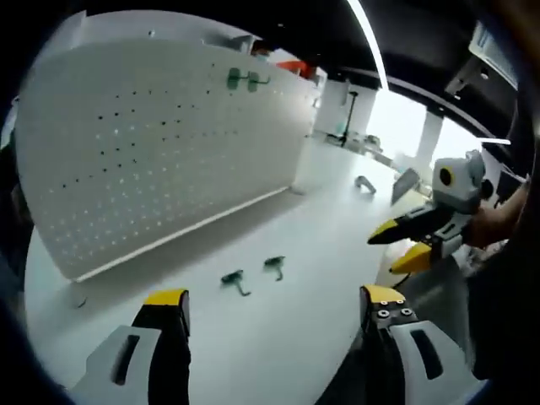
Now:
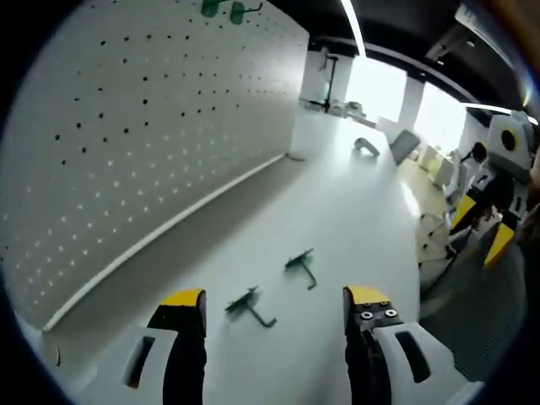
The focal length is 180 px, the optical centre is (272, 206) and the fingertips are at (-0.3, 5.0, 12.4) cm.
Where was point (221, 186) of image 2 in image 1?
[222, 210]
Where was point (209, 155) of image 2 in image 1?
[212, 185]
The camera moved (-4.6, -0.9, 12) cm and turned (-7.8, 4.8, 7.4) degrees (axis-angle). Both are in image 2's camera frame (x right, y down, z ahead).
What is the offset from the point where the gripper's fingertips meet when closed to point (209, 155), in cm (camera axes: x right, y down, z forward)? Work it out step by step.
Match in image 1: (212, 185)
Lens distortion: too large to triangulate
Depth by eye: about 25.6 cm
Right of the camera: about -9.6 cm
Down from the camera: about -7.7 cm
From the fingertips = (right, down, depth) - fingertips = (-9.6, -7.7, 25.6) - (-0.3, 5.0, 12.4) = (-9.3, -12.7, 13.2) cm
Between the fingers? no
